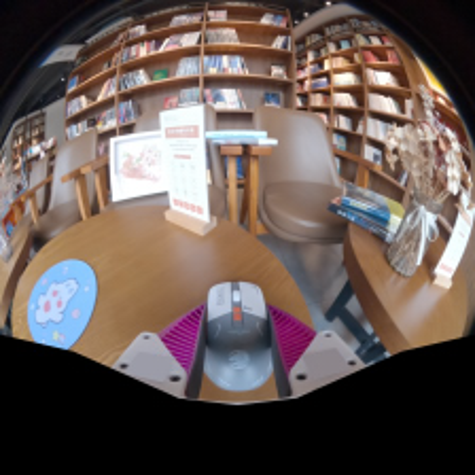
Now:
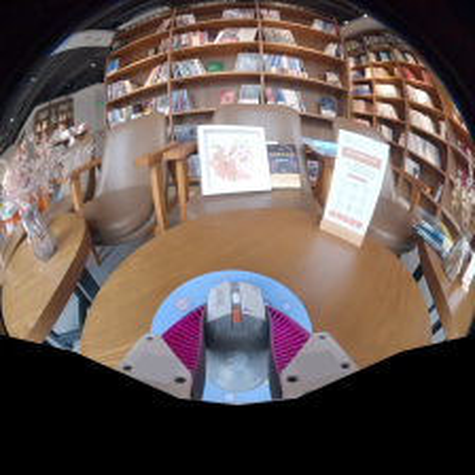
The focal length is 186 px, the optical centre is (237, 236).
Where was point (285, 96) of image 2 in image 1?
[224, 95]
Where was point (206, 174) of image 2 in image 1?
[116, 182]
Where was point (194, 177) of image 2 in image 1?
hidden
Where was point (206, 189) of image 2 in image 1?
[116, 196]
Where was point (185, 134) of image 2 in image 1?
hidden
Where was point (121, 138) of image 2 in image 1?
[66, 155]
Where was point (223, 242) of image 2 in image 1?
[82, 240]
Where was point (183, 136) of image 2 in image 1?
hidden
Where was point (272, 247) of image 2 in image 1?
[109, 241]
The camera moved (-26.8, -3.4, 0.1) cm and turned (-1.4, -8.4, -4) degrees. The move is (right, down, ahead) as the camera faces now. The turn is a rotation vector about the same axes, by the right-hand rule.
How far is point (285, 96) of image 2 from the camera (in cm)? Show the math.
Match in image 1: (224, 95)
Lens distortion: too large to triangulate
Depth by eye ≈ 127.5 cm
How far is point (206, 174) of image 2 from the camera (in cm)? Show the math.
Match in image 1: (116, 182)
Lens distortion: too large to triangulate
Depth by eye ≈ 68.9 cm
